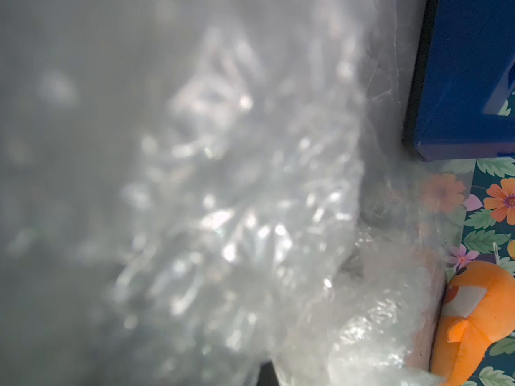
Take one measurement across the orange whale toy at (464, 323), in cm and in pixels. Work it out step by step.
True size ~ 17.5 cm
Endpoints: (431, 359), (511, 274)
Apparent size = sqrt((511 - 431)**2 + (359 - 274)**2) = 117 px
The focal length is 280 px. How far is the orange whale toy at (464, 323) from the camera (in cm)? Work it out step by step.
Depth = focal length * true size / apparent size = 280 * 17.5 / 117 = 41.9 cm
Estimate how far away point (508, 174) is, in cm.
56.0
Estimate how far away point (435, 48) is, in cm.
19.6
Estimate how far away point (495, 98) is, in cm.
18.2
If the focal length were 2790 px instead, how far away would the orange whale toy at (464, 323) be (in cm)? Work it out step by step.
Depth = focal length * true size / apparent size = 2790 * 17.5 / 117 = 417.3 cm
